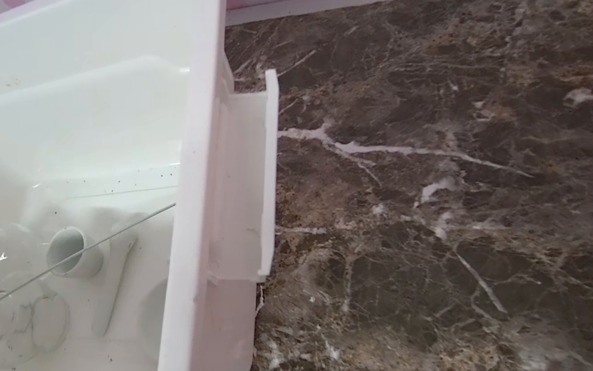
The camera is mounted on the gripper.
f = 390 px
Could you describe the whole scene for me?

A white plastic container with a protruding handle on its side fills the left of the view, resting on a dark brown marbled surface with pale veins. Inside it are a short white tube-like piece, a long pale item and some dark specks, and a thin line crosses in front of them. A bit of pink shows along the top edge.

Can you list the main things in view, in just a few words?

White plastic container, small pale items inside, brown marbled surface

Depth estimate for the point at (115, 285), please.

32.7 centimeters

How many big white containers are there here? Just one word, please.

One

